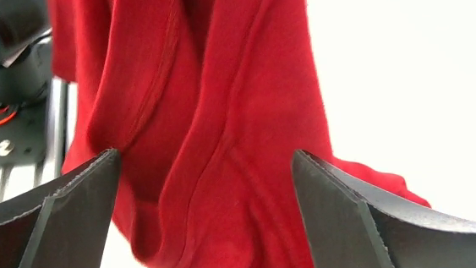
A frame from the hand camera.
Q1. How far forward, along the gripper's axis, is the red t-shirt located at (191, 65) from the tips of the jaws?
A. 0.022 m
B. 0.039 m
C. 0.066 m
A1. A. 0.022 m

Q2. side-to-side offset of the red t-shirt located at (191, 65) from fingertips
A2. 0.005 m to the left.

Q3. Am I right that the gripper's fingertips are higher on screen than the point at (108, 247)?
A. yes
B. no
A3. A. yes

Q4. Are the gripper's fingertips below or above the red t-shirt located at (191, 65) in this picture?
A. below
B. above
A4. A. below

